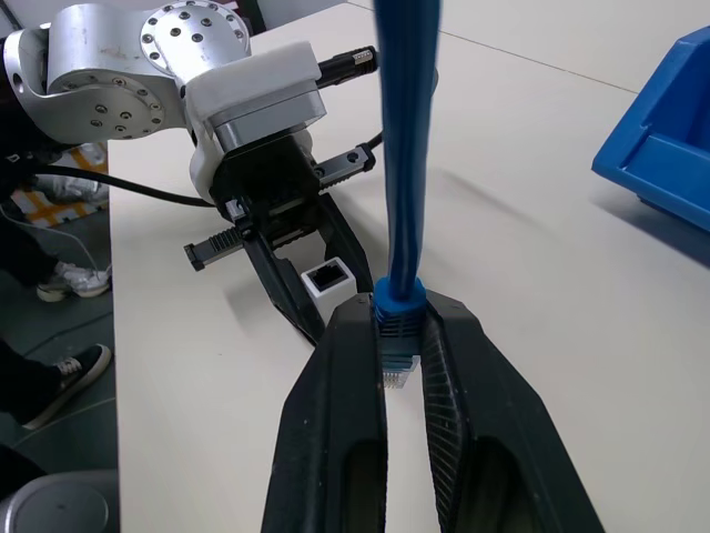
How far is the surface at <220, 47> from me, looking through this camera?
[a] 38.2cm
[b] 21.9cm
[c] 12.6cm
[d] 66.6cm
b
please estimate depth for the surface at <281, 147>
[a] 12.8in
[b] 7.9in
b
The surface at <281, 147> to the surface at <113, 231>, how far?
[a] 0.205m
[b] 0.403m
a
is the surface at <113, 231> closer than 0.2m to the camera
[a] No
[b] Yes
a
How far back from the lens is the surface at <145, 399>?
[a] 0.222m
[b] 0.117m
a
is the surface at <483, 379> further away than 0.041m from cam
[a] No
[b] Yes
b
